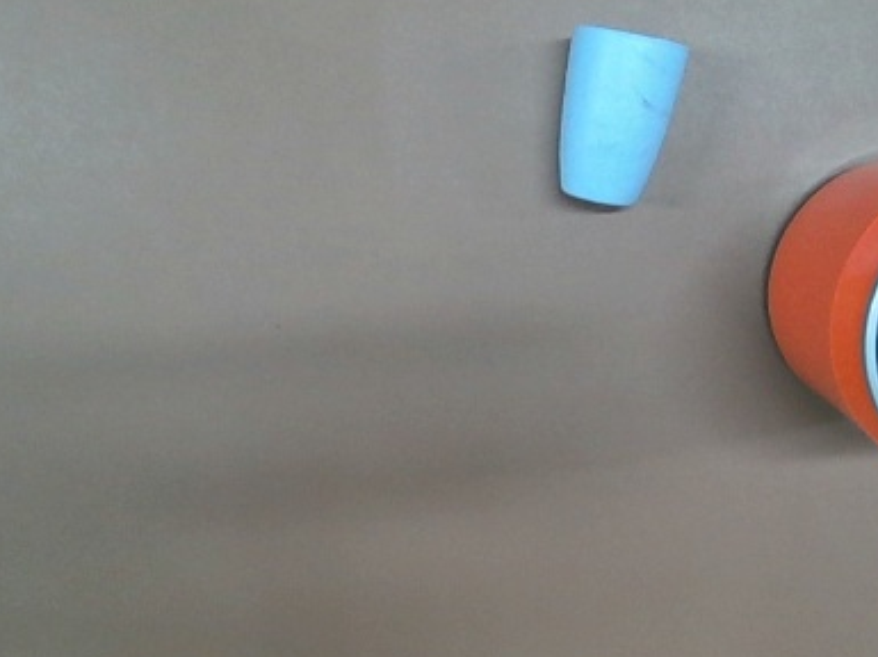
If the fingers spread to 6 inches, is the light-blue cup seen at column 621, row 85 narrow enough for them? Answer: yes
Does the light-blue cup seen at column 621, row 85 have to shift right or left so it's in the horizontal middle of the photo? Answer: left
